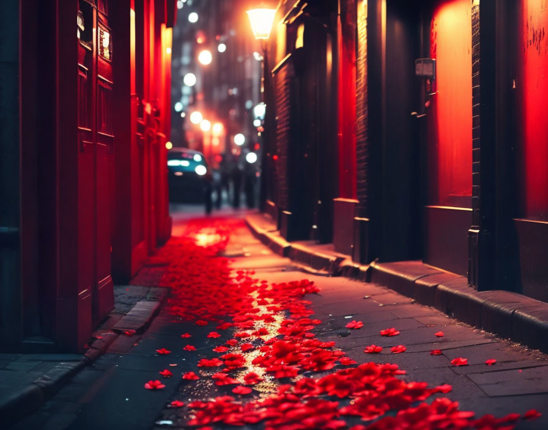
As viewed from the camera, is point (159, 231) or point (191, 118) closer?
point (159, 231)

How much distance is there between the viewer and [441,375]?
460cm

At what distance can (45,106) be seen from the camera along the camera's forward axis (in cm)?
513

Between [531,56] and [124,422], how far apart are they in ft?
13.7

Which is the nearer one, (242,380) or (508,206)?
(242,380)

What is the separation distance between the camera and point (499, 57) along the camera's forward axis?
20.9ft

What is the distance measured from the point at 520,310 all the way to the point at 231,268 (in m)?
6.16

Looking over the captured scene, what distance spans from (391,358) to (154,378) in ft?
5.17

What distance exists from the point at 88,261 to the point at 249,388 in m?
1.88

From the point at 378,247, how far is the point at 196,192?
68.2ft

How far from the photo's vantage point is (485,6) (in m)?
6.36

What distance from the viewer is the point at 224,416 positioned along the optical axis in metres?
3.96

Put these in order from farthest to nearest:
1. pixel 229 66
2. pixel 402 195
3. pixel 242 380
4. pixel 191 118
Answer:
pixel 229 66 → pixel 191 118 → pixel 402 195 → pixel 242 380

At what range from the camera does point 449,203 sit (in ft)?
26.1

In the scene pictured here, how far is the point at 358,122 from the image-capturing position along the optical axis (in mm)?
9508

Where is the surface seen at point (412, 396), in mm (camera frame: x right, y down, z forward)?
(743, 972, 4113)

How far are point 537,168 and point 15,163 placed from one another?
3857mm

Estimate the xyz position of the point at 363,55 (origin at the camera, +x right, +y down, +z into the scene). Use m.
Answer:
(1.08, -1.92, 9.23)

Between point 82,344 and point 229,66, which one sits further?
point 229,66

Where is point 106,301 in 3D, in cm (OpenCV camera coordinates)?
(-145, 75, 666)

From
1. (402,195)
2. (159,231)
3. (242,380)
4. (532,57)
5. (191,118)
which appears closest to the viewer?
(242,380)

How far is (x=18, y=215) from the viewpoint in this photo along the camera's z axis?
4.96 m

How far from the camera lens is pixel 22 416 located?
13.1 ft
